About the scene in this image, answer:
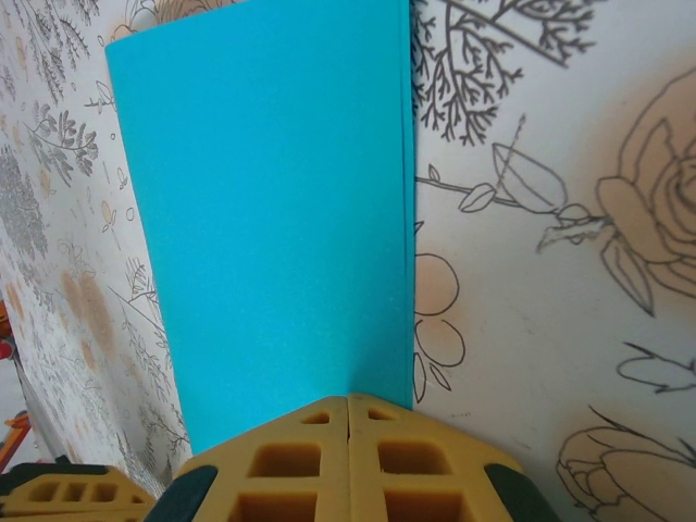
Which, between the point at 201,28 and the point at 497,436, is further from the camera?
the point at 201,28

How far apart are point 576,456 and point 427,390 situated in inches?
0.99

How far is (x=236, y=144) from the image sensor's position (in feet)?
0.308

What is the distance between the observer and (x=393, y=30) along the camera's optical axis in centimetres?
6.2

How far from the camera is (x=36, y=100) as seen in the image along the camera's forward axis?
0.199 m

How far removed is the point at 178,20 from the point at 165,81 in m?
0.017

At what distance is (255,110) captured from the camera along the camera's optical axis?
3.42 inches

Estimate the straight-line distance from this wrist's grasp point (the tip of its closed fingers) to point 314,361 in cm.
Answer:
1.4

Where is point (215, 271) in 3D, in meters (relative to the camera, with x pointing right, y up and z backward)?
(-0.036, -0.003, -0.115)

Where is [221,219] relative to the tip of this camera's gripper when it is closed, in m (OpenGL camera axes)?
(-0.032, 0.044, -0.013)

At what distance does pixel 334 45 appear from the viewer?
70 mm

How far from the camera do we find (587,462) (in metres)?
0.060

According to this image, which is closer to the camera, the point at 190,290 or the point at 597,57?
the point at 597,57

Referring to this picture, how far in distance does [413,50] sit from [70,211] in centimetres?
20.7

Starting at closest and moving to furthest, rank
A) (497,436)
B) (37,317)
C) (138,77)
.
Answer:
(497,436) < (138,77) < (37,317)

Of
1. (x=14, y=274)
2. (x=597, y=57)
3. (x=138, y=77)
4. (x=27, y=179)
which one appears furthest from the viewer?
(x=14, y=274)

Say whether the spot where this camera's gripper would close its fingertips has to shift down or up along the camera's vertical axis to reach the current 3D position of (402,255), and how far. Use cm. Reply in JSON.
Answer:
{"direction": "up", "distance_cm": 3.5}

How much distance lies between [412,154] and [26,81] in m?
0.224

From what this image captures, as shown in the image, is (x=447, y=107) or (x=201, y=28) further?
(x=201, y=28)

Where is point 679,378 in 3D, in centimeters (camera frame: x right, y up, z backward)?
(3.9, -1.4, -5.0)

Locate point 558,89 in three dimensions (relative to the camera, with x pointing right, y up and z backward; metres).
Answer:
(0.025, 0.020, -0.051)

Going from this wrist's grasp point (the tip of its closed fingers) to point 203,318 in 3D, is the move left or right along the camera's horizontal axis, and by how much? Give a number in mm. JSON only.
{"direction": "left", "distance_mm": 44}

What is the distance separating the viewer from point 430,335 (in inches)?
2.91

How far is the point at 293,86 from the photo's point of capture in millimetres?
78

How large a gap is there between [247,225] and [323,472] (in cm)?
5.7

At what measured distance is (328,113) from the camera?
0.074 m

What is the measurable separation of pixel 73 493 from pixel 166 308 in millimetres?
113
